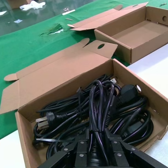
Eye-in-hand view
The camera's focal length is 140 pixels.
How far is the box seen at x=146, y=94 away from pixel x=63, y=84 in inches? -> 6.9
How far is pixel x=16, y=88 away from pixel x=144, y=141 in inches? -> 12.9
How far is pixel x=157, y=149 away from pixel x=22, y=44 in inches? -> 24.0
